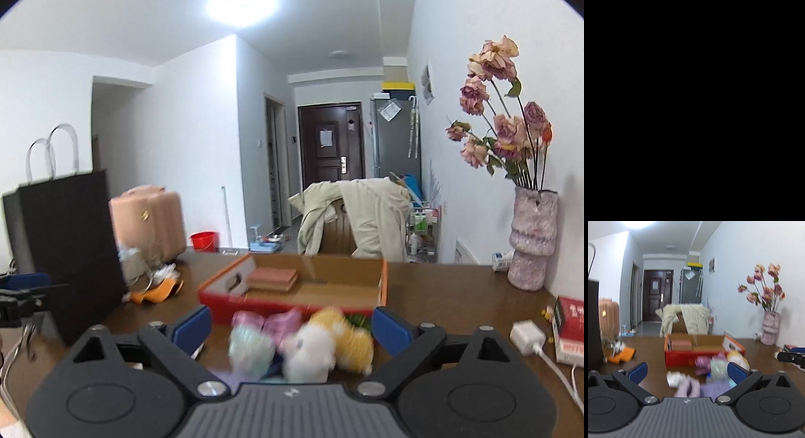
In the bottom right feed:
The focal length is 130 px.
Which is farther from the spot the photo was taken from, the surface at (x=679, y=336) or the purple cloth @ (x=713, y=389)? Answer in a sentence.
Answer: Comparing the purple cloth @ (x=713, y=389) and the surface at (x=679, y=336), the more distant object is the surface at (x=679, y=336).
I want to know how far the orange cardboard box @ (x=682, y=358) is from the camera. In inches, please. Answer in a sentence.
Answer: In camera coordinates, the orange cardboard box @ (x=682, y=358) has a depth of 17.4 inches.
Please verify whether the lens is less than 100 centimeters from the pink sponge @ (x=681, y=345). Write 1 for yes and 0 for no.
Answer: 1
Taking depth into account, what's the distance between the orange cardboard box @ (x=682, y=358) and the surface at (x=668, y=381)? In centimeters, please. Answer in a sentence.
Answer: From the orange cardboard box @ (x=682, y=358) to the surface at (x=668, y=381) it is 11.4 centimeters.
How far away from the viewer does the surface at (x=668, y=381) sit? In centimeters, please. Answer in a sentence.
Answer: In camera coordinates, the surface at (x=668, y=381) has a depth of 34.4 centimeters.
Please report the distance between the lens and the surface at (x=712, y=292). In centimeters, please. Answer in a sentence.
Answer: Measured from the camera, the surface at (x=712, y=292) is 232.5 centimeters away.
